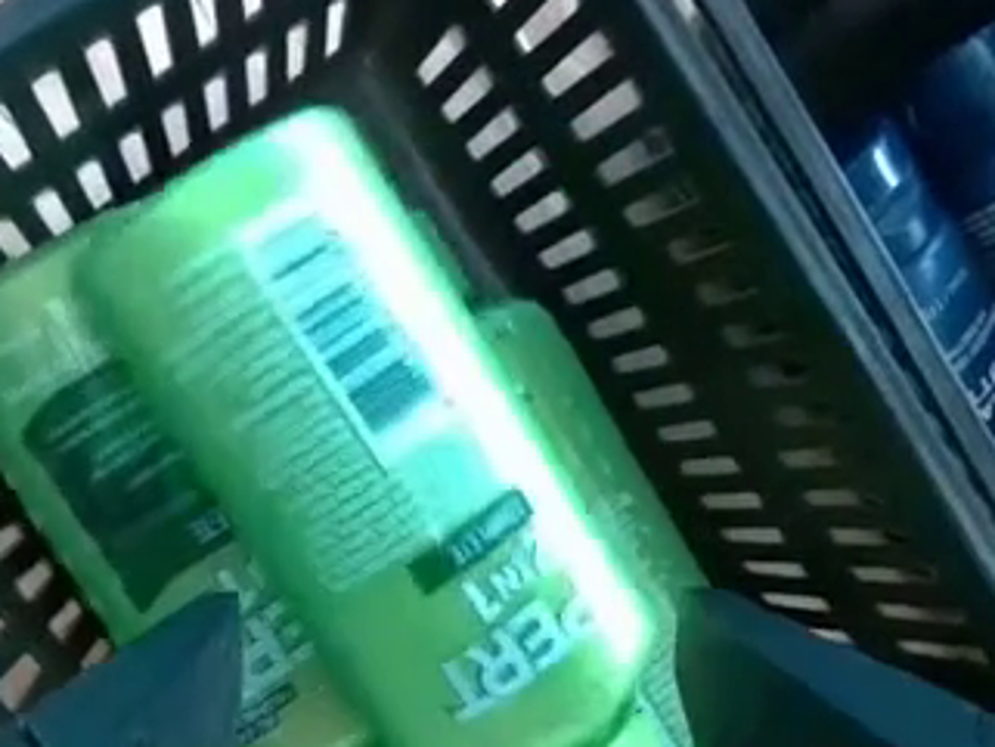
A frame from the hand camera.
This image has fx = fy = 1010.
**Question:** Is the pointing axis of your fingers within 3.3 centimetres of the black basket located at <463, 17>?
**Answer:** No.

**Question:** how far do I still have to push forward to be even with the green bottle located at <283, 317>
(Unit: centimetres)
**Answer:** Looks like 1.7 centimetres.

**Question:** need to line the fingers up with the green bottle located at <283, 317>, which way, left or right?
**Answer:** left

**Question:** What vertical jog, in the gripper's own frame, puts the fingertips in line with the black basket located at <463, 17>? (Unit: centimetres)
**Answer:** The TCP, moving up or down in the end effector's frame to center on the black basket located at <463, 17>, needs to go 6.3 centimetres up.

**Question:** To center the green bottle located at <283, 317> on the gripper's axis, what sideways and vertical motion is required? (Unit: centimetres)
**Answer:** The gripper should go 2.2 centimetres to the left and 3.0 centimetres up.

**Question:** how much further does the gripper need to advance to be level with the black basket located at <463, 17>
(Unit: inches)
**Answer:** 2.1 inches more.

